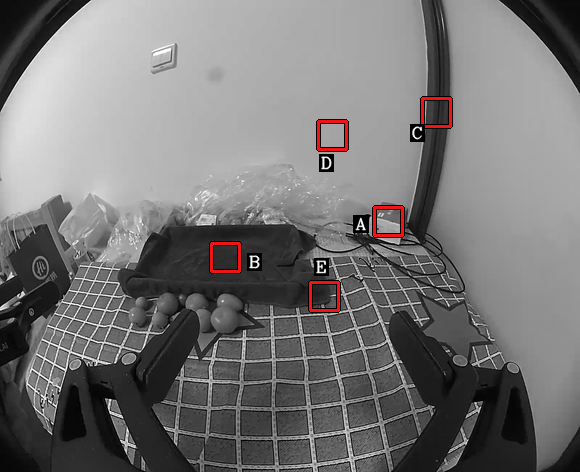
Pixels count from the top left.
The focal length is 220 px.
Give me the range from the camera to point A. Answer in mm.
Roughly 515 mm.

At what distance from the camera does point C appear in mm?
Point C sits about 461 mm away.

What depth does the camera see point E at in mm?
372 mm or so.

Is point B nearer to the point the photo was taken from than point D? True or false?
True.

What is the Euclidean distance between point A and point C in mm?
That's roughly 375 mm.

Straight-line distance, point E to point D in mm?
About 434 mm apart.

